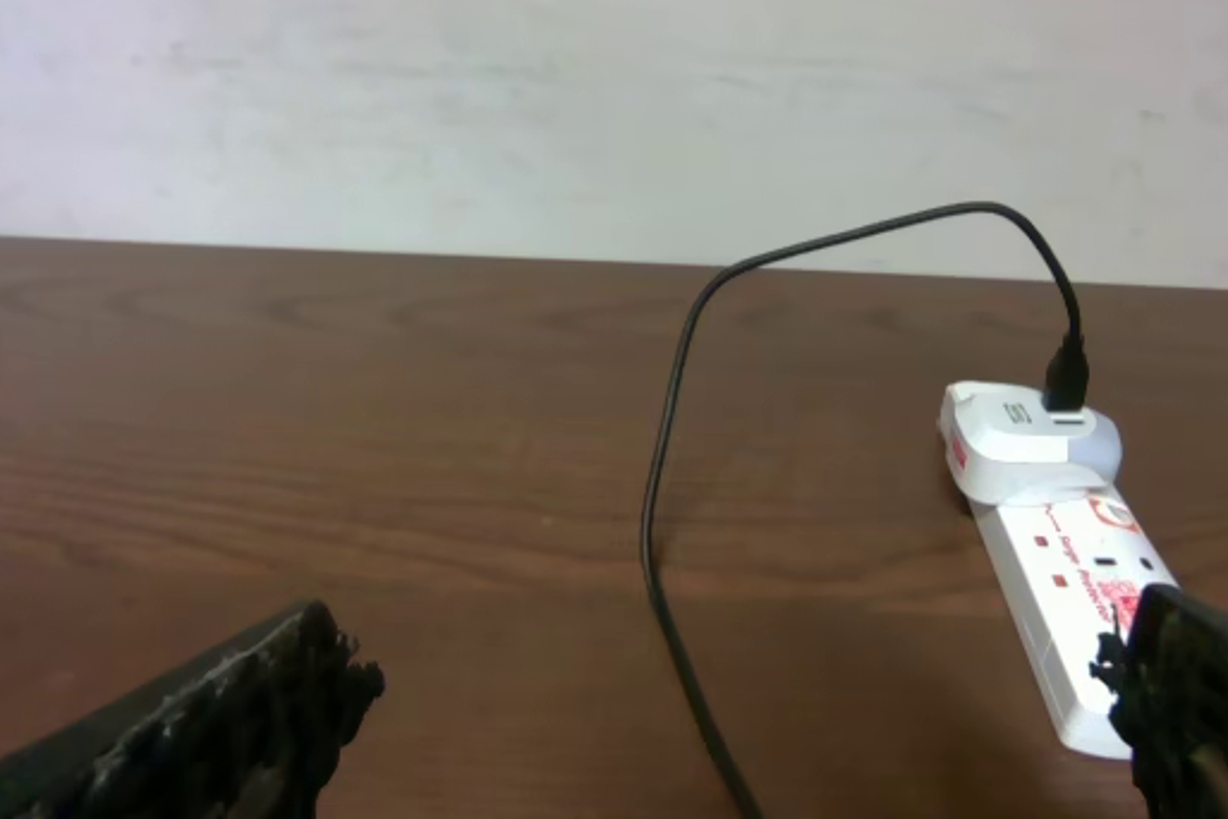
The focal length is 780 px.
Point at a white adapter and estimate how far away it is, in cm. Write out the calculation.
Pixel: (1030, 456)
Endpoints: (1000, 587), (1142, 529)
Span in the image = √((1142 - 1000)² + (587 - 529)²) = 153 px
Actual span ≈ 6.6 cm
Distance = focal length × actual span / span in the image = 780 × 6.6 / 153 = 33.6 cm
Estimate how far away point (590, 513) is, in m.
0.364
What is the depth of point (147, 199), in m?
0.610
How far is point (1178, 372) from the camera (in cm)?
48.8
